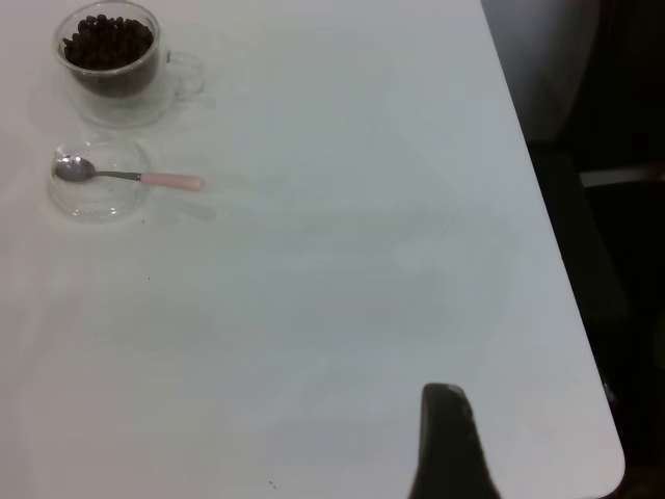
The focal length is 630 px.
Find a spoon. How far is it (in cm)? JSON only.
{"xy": [73, 168], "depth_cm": 55.1}
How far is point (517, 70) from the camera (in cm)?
104.5
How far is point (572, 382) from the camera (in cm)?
47.8
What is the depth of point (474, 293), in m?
0.51
